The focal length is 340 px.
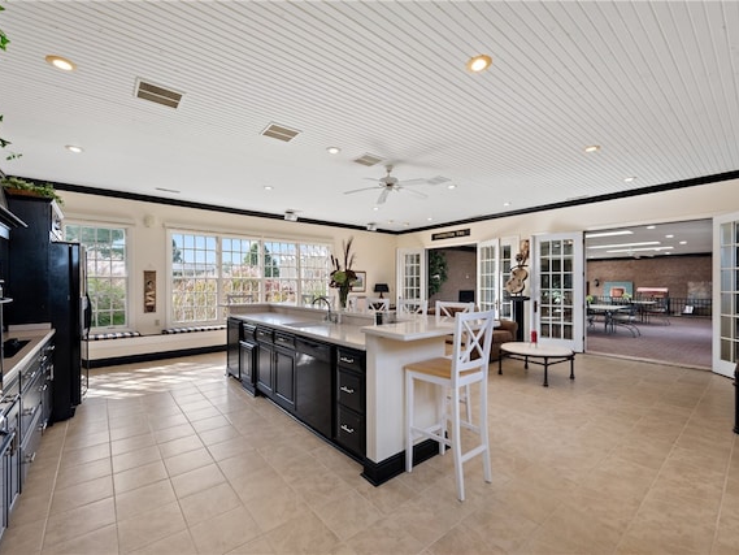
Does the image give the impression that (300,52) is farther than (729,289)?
No

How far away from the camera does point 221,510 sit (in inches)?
79.3

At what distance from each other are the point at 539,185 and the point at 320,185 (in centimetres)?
345

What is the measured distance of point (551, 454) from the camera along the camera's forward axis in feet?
8.72

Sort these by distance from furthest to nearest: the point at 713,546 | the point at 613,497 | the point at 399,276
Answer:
the point at 399,276 > the point at 613,497 > the point at 713,546

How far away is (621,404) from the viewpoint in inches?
146

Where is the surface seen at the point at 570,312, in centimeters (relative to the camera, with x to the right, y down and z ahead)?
(384, 67, 645)

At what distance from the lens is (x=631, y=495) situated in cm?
215

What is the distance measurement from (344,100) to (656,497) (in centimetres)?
357

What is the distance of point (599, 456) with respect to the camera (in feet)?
8.59

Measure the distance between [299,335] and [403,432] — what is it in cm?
125

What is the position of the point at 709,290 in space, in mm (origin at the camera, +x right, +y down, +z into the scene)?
(13626, 521, 13566)

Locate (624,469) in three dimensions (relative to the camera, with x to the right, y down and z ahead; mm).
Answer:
(1840, 1391, 2446)

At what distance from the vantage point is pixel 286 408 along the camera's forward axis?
11.1 feet

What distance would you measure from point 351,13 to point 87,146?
353 cm

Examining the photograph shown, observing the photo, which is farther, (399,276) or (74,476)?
(399,276)

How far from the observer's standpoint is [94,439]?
9.48 ft

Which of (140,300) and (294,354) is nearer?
(294,354)

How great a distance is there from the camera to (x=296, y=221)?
313 inches

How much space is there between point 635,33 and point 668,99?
1131mm

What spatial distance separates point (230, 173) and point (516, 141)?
3679 millimetres

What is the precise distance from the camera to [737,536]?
5.94 feet

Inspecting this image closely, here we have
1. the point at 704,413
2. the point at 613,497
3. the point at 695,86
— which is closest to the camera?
the point at 613,497
